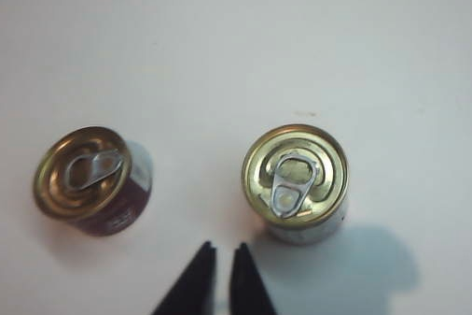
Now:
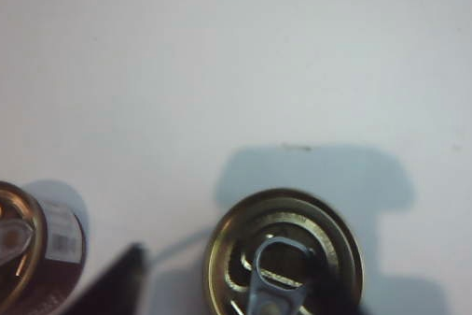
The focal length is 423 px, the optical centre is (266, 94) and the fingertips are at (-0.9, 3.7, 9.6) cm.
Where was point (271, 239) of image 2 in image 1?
[287, 156]
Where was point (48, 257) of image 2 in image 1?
[132, 177]
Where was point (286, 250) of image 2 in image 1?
[297, 162]
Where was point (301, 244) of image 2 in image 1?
[308, 159]
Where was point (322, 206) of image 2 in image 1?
[322, 135]
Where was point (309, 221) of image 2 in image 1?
[313, 144]
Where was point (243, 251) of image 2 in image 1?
[269, 164]
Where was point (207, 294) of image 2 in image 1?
[244, 188]
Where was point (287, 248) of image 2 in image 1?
[298, 161]
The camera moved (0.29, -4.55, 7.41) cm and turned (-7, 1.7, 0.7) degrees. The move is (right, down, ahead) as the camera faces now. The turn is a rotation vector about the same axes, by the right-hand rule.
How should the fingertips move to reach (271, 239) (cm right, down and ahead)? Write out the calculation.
Match in image 1: (287, 156)
Lens distortion: small
Without the rotation = (287, 156) rotated by (7, -1.7, -0.7) degrees = (275, 104)
Parallax in y = 104 - 239 = -135 px
Pixels from centre = 104 - 94 = 10 px
Depth = (focal length × move down - pixels from centre × move ahead) / parallax = (423 × (-4.55) - 10 × 7.41) / (-135) = (-1924.65 - 74.1) / (-135) = -1998.75 / (-135) = 14.8 cm
Right of the camera = (x - centre x) × depth / focal length = (271 - 266) × 14.8 / 423 = 0.2 cm
Down from the camera = (y - centre y) × depth / focal length = (239 - 94) × 14.8 / 423 = 5.1 cm
From the fingertips = (right, down, depth) - fingertips = (0.2, 5.1, 14.8) - (-0.9, 3.7, 9.6) = (1.1, 1.4, 5.2) cm
Would closing now pinch that exact spot? no
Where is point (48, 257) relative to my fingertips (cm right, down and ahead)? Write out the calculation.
Match in image 1: (132, 177)
Lens distortion: small
Without the rotation = (132, 177) rotated by (7, -1.7, -0.7) degrees = (121, 127)
Parallax in y = 127 - 257 = -130 px
Pixels from centre = 127 - 94 = 33 px
Depth = (focal length × move down - pixels from centre × move ahead) / parallax = (423 × (-4.55) - 33 × 7.41) / (-130) = (-1924.65 - 244.53) / (-130) = -2169.18 / (-130) = 16.7 cm
Right of the camera = (x - centre x) × depth / focal length = (48 - 266) × 16.7 / 423 = -8.6 cm
Down from the camera = (y - centre y) × depth / focal length = (257 - 94) × 16.7 / 423 = 6.4 cm
From the fingertips = (right, down, depth) - fingertips = (-8.6, 6.4, 16.7) - (-0.9, 3.7, 9.6) = (-7.7, 2.7, 7.1) cm
Would closing now pinch that exact spot? no
